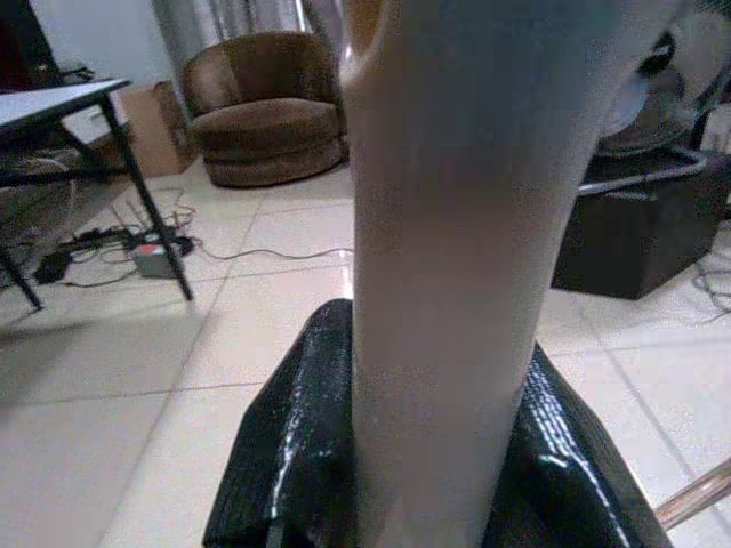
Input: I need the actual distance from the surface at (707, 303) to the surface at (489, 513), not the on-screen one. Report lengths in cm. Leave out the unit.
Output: 124.9
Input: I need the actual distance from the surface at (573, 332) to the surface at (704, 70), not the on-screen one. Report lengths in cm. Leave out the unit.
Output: 57.9
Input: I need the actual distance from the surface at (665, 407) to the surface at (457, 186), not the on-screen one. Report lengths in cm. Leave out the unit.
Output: 101.0
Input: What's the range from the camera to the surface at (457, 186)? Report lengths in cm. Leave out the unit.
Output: 5.3
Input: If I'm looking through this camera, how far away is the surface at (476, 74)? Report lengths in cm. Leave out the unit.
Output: 4.8
